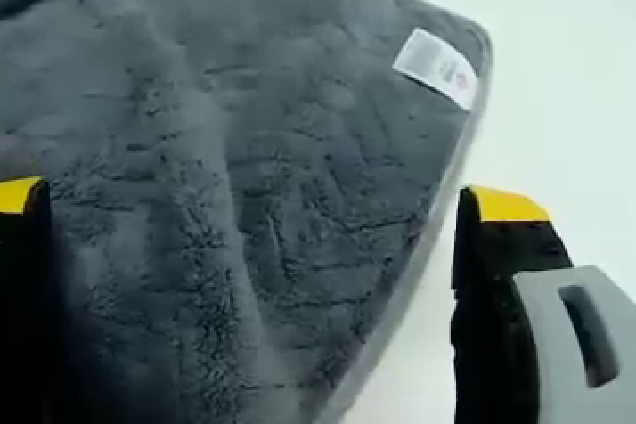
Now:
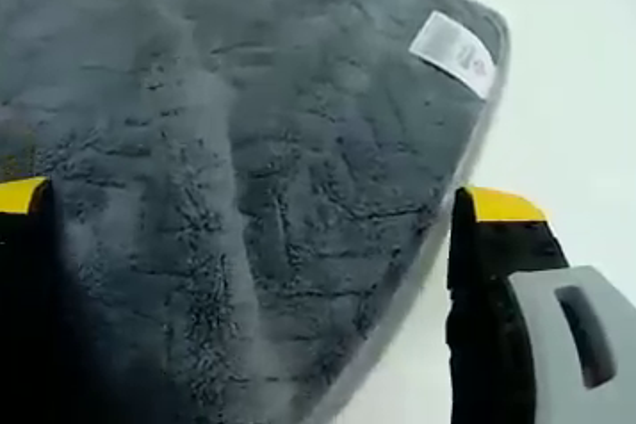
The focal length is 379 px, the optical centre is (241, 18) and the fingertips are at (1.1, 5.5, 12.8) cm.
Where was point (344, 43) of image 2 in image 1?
[329, 64]
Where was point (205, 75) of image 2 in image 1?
[200, 96]
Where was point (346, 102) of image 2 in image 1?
[333, 120]
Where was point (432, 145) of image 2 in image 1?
[416, 157]
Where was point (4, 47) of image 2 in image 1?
[4, 74]
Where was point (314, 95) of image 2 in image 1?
[300, 115]
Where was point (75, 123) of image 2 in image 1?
[80, 151]
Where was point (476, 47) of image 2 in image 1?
[457, 61]
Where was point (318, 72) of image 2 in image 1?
[303, 92]
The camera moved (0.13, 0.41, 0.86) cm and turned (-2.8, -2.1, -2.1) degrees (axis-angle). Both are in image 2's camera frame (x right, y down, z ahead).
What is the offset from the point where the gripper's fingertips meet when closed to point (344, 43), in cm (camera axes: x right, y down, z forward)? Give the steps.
Match in image 1: (329, 64)
Lens distortion: small
Corrected for the turn = (329, 64) rotated by (2.8, 2.1, 2.1) degrees = (342, 49)
Disparity in y = 49 - 43 = 6 px, too small to triangulate
Depth by eye ~ 18.9 cm
Right of the camera ~ 5.3 cm
Down from the camera ~ 1.3 cm
From the fingertips = (right, down, depth) - fingertips = (5.3, 1.3, 18.9) - (1.1, 5.5, 12.8) = (4.2, -4.2, 6.1) cm
Between the fingers? no
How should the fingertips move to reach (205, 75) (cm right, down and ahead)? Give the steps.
Match in image 1: (200, 96)
Lens distortion: small
Corrected for the turn = (200, 96) rotated by (2.8, 2.1, 2.1) degrees = (212, 75)
Disparity in x = 212 - 205 = 7 px, too small to triangulate
Depth by eye ~ 16.9 cm
Right of the camera = (x - centre x) * depth / focal length = (205 - 241) * 16.9 / 379 = -1.6 cm
Down from the camera = (y - centre y) * depth / focal length = (75 - 18) * 16.9 / 379 = 2.5 cm
From the fingertips = (right, down, depth) - fingertips = (-1.6, 2.5, 16.9) - (1.1, 5.5, 12.8) = (-2.7, -3.0, 4.1) cm
Between the fingers? no
